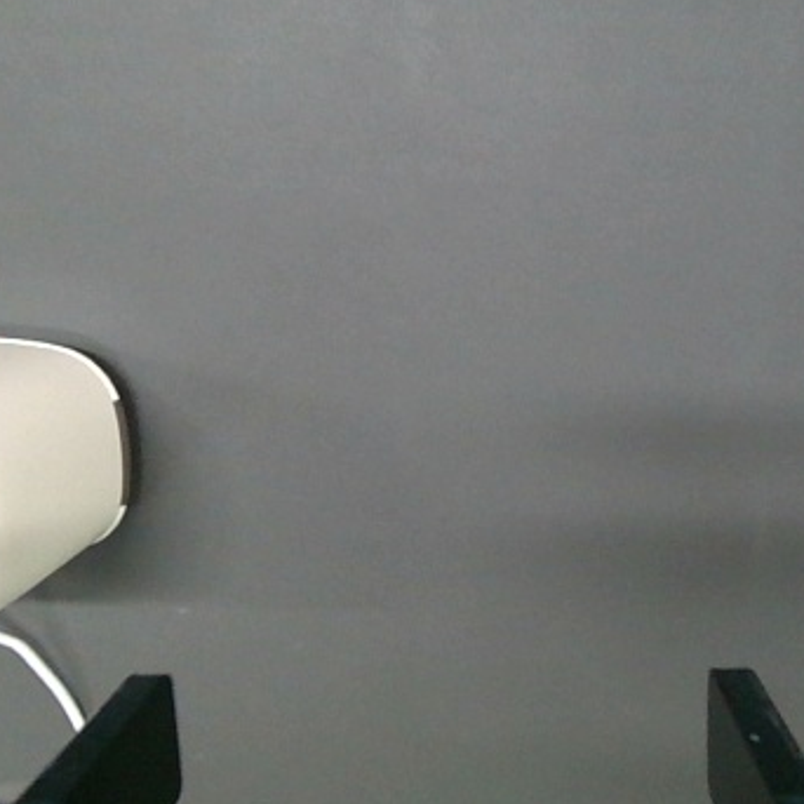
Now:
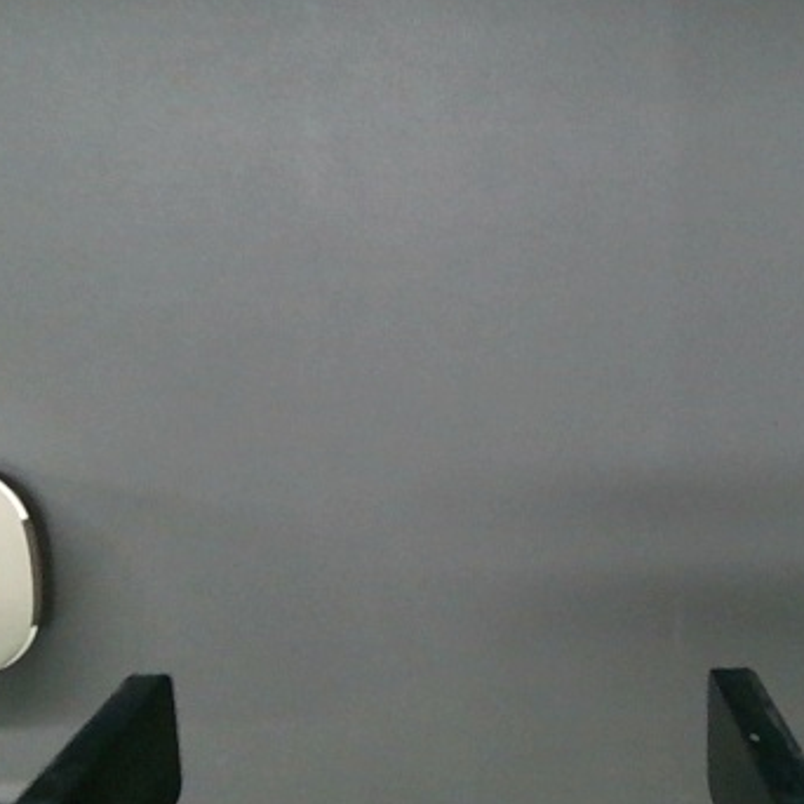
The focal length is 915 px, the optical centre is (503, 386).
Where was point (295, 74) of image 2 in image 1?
out of view
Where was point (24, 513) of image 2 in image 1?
[116, 395]
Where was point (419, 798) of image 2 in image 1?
[490, 692]
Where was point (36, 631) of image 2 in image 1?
[125, 510]
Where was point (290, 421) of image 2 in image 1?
[380, 316]
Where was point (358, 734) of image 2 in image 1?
[433, 628]
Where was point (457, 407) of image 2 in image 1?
[550, 309]
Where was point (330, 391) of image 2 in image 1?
[422, 286]
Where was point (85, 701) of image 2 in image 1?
[170, 581]
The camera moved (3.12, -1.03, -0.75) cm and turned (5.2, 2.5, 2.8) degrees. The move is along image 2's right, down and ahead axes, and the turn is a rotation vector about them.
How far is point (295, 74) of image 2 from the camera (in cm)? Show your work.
Match in image 1: out of view, so can't triangulate
Depth by eye ≈ 53.3 cm
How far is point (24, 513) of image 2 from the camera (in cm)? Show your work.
Match in image 1: (116, 395)
Lens distortion: small
With the camera's turn undone = (116, 395) rotated by (-5.2, -2.5, -2.8) degrees = (68, 500)
Parallax in x = 68 − 24 = 44 px
Pixels from centre = 68 − 503 = -435 px
Depth = (focal length × move right − pixels from centre × move ahead) ÷ parallax = (915 × 3.12 − (-435) × (-0.75)) ÷ 44 = (2854.8 − 326.25) ÷ 44 = 2528.55 ÷ 44 = 57.5 cm
